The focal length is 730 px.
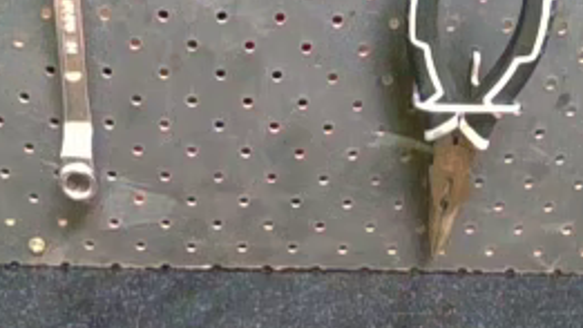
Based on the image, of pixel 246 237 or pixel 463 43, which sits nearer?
pixel 463 43

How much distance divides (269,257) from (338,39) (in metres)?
0.118

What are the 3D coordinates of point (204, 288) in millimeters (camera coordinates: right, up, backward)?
(-44, -63, -358)

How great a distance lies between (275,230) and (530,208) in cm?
13.0

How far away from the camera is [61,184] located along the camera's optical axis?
1.137 ft

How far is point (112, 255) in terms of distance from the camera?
0.365 metres

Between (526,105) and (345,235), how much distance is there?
4.22 inches

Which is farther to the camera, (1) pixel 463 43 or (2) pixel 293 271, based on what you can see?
(2) pixel 293 271

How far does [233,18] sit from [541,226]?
0.191 m

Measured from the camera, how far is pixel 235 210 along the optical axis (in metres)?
0.362

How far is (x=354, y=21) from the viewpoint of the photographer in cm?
33.0

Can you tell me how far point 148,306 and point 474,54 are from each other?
0.634 ft

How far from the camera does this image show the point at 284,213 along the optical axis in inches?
14.38

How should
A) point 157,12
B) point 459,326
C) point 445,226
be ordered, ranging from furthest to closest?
point 445,226, point 459,326, point 157,12

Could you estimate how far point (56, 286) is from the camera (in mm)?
350

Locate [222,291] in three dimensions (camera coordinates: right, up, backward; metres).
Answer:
(-0.035, -0.064, -0.359)

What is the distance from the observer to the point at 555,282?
38.8 cm

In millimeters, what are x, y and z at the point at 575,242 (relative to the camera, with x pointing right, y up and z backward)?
(147, -41, -388)

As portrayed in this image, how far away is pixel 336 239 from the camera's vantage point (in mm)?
374

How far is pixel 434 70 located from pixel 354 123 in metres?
0.046

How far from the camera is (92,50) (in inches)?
12.78

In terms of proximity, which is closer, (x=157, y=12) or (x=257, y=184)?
(x=157, y=12)

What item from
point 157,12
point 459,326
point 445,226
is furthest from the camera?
point 445,226
